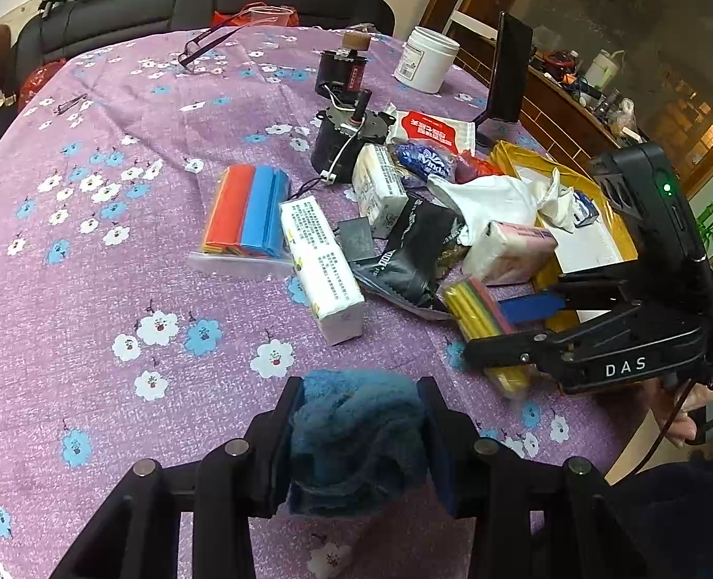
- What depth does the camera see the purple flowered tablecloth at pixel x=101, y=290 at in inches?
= 6.3
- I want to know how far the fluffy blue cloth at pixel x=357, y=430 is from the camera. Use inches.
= 3.4
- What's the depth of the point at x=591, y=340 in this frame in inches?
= 4.8
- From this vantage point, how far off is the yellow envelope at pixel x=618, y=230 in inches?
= 14.2
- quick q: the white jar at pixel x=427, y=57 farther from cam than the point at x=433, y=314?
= Yes
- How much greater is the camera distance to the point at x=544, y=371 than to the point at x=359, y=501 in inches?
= 1.9
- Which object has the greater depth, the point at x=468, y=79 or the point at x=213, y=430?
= point at x=468, y=79
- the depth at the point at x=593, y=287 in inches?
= 6.7
